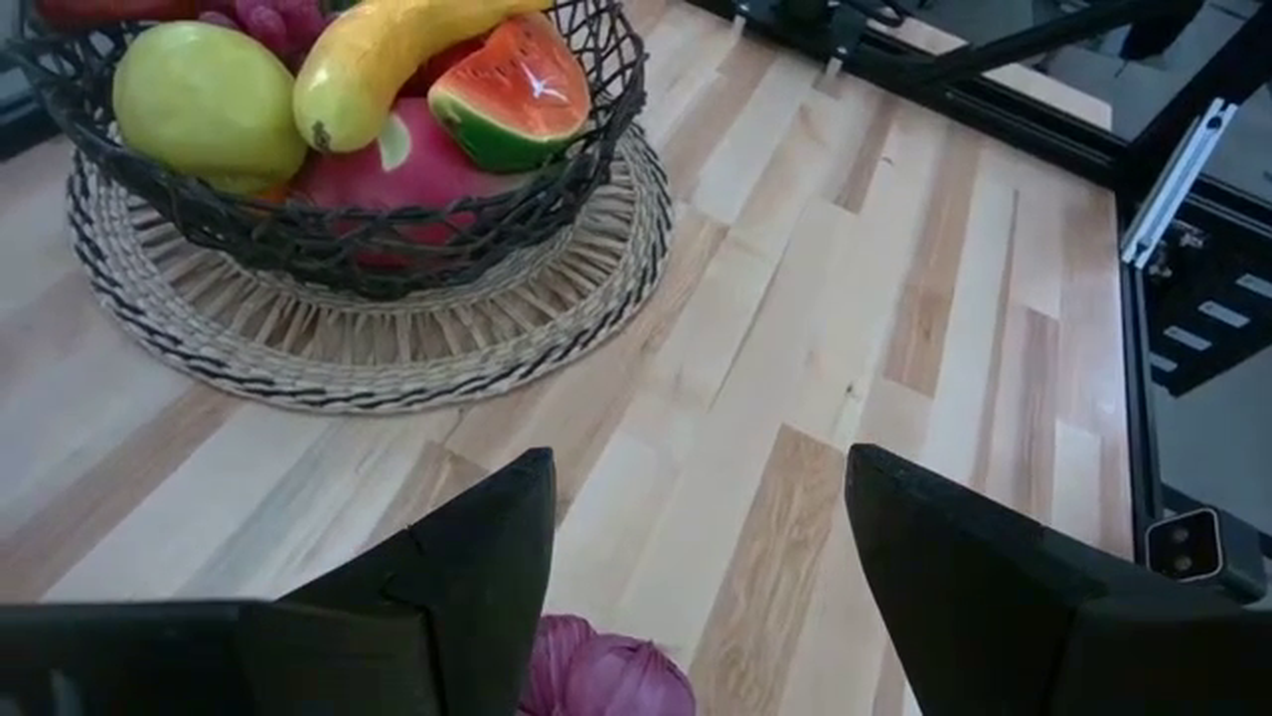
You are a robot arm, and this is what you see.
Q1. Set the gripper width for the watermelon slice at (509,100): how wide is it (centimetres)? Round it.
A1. 6 centimetres

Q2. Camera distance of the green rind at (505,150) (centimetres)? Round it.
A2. 32 centimetres

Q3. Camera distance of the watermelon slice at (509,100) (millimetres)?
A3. 323 millimetres

